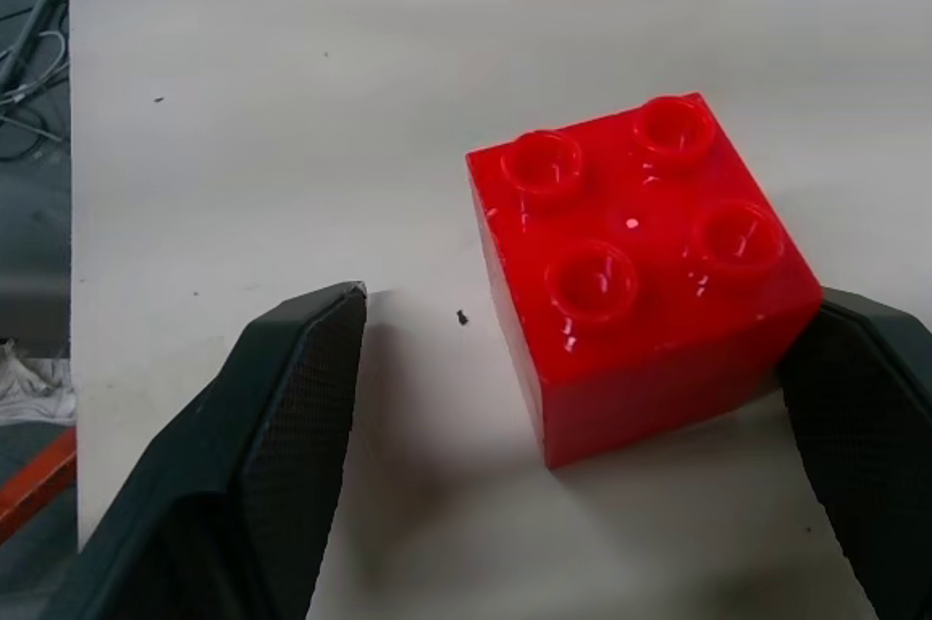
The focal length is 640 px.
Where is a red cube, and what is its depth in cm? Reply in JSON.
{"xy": [640, 265], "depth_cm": 7.3}
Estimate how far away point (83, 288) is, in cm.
11.0
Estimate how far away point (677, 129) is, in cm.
8.4
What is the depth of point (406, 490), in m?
0.09
